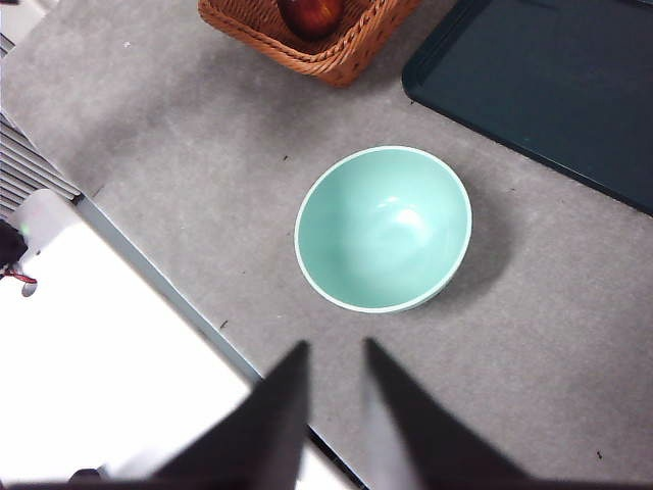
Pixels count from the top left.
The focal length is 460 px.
[request] What's the depth of the basket at (337, 46) in this frame, in cm? Round it. Answer in a sentence.
[reply] I'd say 37 centimeters.
[request] Tell me the distance from the viewpoint to the bowl at (385, 226). I need it in cm. Round it. Tell me briefly.
[reply] Close to 36 centimeters.
[request] Determine whether the spot at (76, 385) is located at a distance greater than 20 centimeters from the camera. Return a boolean.
[reply] true
[request] The bowl at (385, 226) and the spot at (475, 51): distance, in cm? Round it. Tell me briefly.
[reply] Roughly 17 centimeters in a straight line.
[request] Could you estimate how far the spot at (203, 392) is from the camera, in cm? Round it. Answer in a sentence.
[reply] The depth is 36 centimeters.
[request] Could you estimate how far the spot at (149, 29) is from the camera, in cm? Round it. Answer in a sentence.
[reply] That's 56 centimeters.
[request] From where this photo was taken, how far away is the spot at (495, 34), in cm? Round it. Answer in a sentence.
[reply] I'd estimate 39 centimeters.
